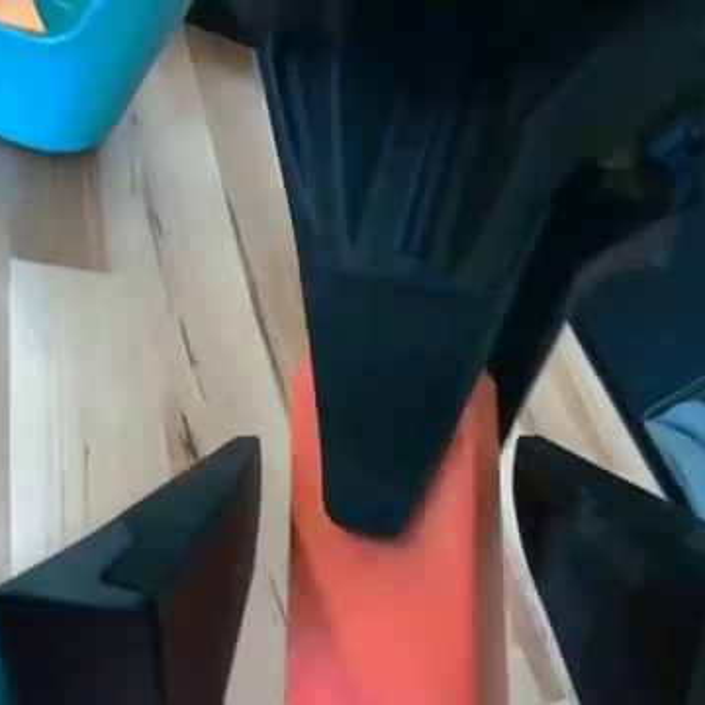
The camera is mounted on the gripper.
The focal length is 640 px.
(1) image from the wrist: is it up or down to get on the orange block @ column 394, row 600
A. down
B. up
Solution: A. down
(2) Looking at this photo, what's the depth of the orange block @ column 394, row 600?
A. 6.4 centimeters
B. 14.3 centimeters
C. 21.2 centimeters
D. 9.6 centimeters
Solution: D. 9.6 centimeters
